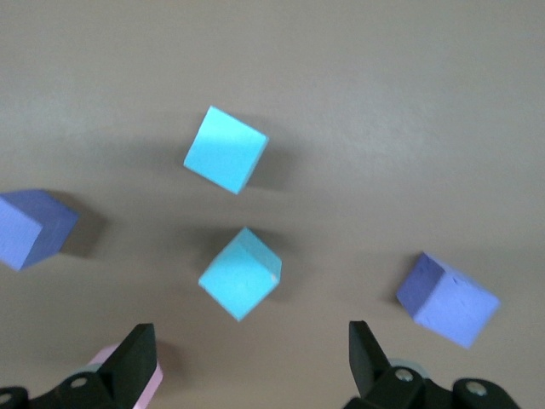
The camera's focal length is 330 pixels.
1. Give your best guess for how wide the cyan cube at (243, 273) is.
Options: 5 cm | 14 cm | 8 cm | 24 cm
8 cm
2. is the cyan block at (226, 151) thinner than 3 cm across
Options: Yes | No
No
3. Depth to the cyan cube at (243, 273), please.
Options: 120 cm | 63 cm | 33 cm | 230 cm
33 cm
